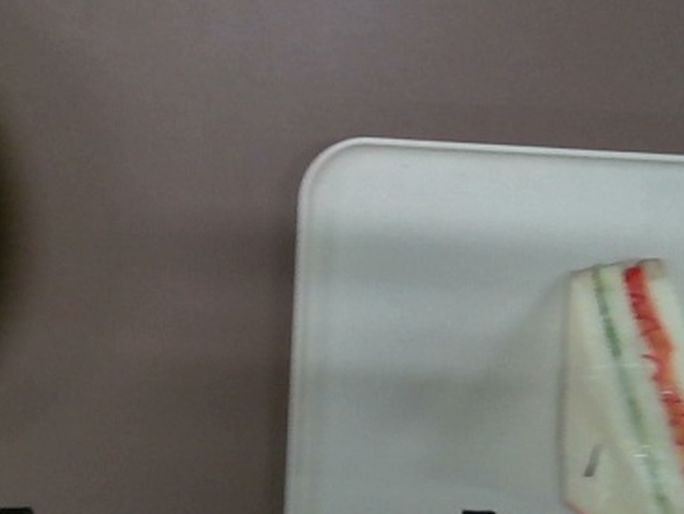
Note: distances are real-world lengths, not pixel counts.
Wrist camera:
> What's the length of the vector from the point at (23,138) to the point at (317,305)?
Looks like 0.187m.
> Range to the point at (673,420)?
I'd estimate 0.346m.
> what is distance of the point at (317,305) to the camera
The camera is 0.406m from the point at (317,305).
> So how far away from us is the point at (655,290) in this picture?
0.387m or so.
> How far would I have to move to get from the point at (647,357) to the point at (423,325) in a straight line?
I get 0.116m.
